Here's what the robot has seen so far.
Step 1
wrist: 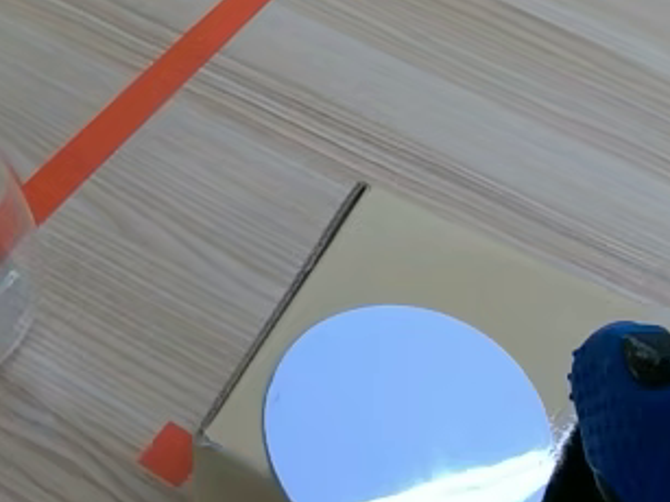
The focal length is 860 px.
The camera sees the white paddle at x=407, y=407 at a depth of 0.205 meters.
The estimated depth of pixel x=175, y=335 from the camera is 0.336 meters.
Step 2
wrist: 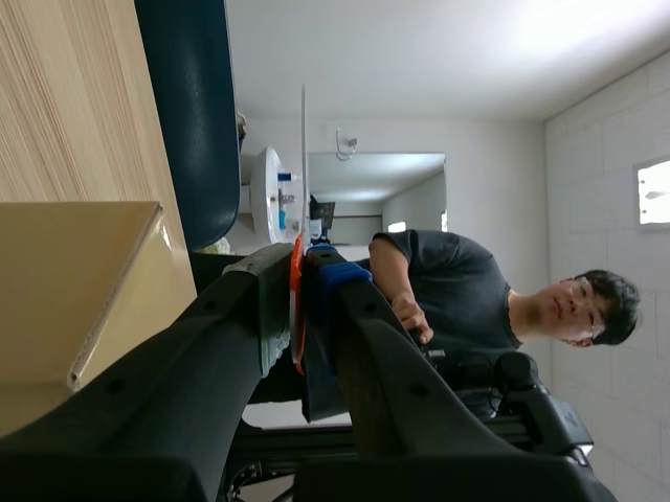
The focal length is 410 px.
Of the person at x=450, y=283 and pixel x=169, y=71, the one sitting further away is the person at x=450, y=283.
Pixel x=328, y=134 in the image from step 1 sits 0.413 meters from the camera.
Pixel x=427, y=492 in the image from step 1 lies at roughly 0.192 meters from the camera.
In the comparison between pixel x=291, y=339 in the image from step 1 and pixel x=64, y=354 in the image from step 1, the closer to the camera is pixel x=291, y=339 in the image from step 1.
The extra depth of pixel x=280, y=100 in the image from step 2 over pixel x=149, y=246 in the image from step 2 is 2.222 meters.
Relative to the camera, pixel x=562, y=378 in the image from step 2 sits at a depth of 2.548 meters.
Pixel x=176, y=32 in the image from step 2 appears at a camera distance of 0.474 meters.
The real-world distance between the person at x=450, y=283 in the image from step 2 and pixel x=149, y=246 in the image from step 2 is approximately 1.011 meters.
